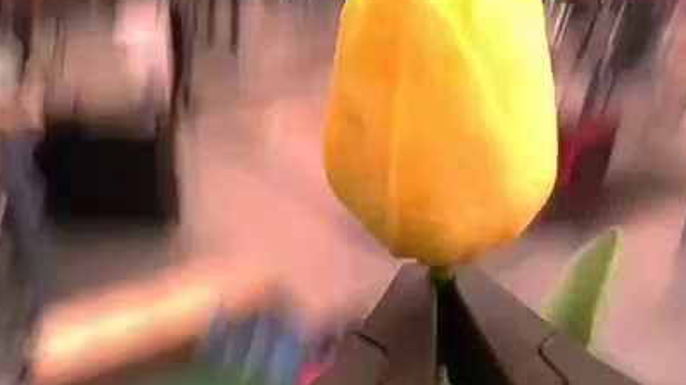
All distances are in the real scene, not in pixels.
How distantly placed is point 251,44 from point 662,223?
11.379 feet

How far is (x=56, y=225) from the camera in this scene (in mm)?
2834

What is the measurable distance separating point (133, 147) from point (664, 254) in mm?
2713

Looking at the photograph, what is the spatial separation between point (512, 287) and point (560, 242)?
59.3 centimetres

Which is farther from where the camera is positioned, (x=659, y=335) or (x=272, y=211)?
(x=272, y=211)

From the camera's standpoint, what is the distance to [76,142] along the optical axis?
105.78 inches

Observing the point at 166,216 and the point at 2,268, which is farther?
the point at 166,216

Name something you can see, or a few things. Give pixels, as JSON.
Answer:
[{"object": "green leaf", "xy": [583, 289]}]

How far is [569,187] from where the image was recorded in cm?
348.4

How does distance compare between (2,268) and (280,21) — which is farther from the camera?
(280,21)

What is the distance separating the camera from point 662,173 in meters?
3.81

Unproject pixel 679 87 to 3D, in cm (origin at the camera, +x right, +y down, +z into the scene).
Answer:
(223.5, -70.0, 360.4)

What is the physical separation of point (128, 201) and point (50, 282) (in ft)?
1.61

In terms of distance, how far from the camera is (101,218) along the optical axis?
2.81 meters

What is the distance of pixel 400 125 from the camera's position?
8.6cm

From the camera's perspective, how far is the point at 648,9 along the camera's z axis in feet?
11.34

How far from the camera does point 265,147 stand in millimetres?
4327

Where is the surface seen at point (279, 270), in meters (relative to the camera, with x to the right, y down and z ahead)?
(-0.297, 0.366, 2.665)
